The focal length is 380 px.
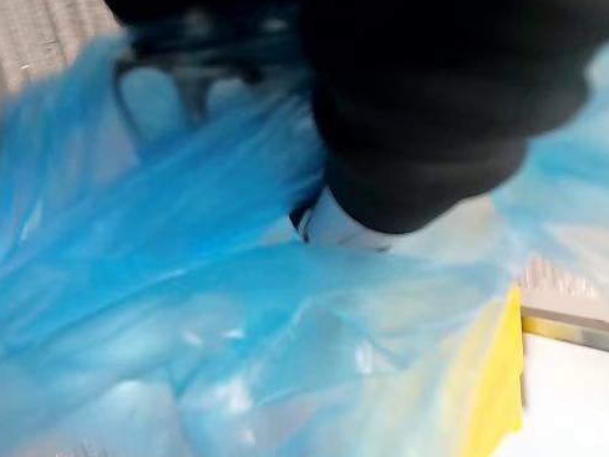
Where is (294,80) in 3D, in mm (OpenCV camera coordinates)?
(-3, -40, 100)

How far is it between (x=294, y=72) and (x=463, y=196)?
53 mm

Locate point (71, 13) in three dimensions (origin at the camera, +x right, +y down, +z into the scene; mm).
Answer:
(-338, -313, 528)

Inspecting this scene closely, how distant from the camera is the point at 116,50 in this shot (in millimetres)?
114

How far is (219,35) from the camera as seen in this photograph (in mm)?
101

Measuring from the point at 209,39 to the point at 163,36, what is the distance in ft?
0.05

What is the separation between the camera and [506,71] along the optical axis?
0.193 feet

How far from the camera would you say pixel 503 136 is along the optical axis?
6.9cm

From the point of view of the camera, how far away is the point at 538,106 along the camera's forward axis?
65mm

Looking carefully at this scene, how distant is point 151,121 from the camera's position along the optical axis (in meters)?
0.11

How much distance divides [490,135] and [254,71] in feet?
0.21

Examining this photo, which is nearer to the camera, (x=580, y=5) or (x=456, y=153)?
(x=580, y=5)

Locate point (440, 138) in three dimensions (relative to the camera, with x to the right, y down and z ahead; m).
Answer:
(0.024, -0.016, 0.069)

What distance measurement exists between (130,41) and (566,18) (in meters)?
0.11

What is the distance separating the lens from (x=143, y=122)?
0.12 meters

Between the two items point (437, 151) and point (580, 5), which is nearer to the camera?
point (580, 5)

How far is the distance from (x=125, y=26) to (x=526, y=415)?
0.81 metres

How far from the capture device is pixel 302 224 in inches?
4.41

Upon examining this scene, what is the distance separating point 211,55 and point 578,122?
138 mm

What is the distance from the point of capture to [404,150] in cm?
7.3
